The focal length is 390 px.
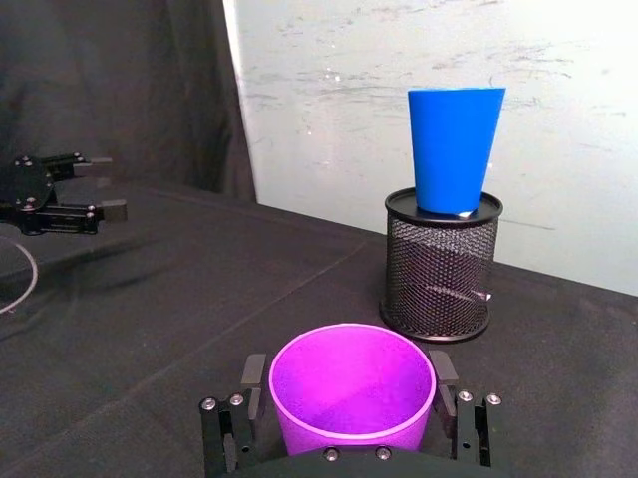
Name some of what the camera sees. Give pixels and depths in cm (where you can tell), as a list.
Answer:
- black mesh holder (439, 269)
- plain purple plastic tapered cup (351, 403): 17.1 cm
- bright blue plastic tumbler (455, 150): 25.2 cm

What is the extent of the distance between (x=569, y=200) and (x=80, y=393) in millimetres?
644

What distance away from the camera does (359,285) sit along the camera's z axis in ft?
1.25

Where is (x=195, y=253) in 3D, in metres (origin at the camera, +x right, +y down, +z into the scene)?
(-0.146, 0.016, 0.469)

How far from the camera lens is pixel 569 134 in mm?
554

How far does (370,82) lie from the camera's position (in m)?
0.74

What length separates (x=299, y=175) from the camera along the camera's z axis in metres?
0.96

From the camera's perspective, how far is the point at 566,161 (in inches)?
22.35

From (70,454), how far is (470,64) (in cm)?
67.5

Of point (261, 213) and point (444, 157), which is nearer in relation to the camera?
point (444, 157)

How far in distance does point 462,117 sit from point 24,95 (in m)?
0.77

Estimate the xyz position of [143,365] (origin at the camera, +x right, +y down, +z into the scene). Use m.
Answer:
(-0.126, 0.091, 0.281)

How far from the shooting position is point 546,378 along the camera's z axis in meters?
0.26

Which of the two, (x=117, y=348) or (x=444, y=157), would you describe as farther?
(x=117, y=348)

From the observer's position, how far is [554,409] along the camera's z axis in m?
0.23

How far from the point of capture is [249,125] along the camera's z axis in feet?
3.35

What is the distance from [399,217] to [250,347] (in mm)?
147

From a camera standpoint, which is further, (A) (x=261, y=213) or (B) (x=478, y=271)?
(A) (x=261, y=213)
